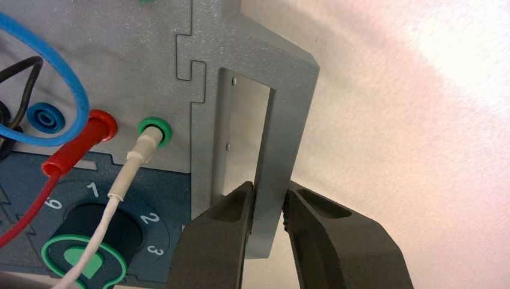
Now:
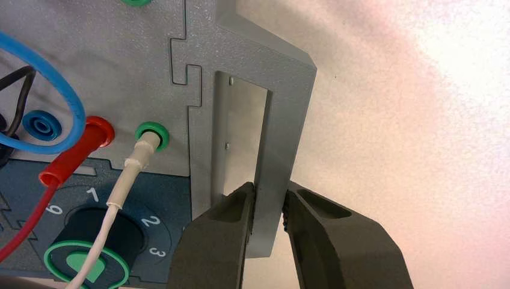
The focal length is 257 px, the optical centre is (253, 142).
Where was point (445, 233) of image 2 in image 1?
[445, 204]
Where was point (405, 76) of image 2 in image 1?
[384, 35]
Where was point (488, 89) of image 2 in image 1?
[470, 43]
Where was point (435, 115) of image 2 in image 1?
[419, 75]
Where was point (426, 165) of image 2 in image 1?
[416, 130]
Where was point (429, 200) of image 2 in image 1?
[424, 168]
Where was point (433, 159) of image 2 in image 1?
[423, 123]
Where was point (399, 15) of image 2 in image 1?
out of view
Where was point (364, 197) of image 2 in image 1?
[357, 169]
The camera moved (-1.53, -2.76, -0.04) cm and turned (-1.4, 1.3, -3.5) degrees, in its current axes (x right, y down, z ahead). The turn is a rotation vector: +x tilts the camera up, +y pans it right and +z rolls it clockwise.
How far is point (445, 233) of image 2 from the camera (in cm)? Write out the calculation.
Same point in image 1: (445, 204)
Lens distortion: small
With the camera's turn undone = (445, 204) rotated by (1.4, -1.3, 3.5) degrees = (431, 208)
Shift in y = 208 - 233 = -25 px
Pixels from centre = 208 - 142 = 66 px
Depth = (focal length * move down - pixels from centre * move ahead) / shift = (257 * (-2.76) - 66 * (-0.04)) / (-25) = (-709.32 - (-2.64)) / (-25) = -706.68 / (-25) = 28.3 cm
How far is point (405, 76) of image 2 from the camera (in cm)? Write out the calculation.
Same point in image 1: (384, 35)
Lens distortion: small
With the camera's turn undone = (384, 35) rotated by (1.4, -1.3, 3.5) degrees = (384, 37)
Shift in y = 37 - 76 = -39 px
Pixels from centre = 37 - 142 = -105 px
Depth = (focal length * move down - pixels from centre * move ahead) / shift = (257 * (-2.76) - (-105) * (-0.04)) / (-39) = (-709.32 - 4.2) / (-39) = -713.52 / (-39) = 18.3 cm
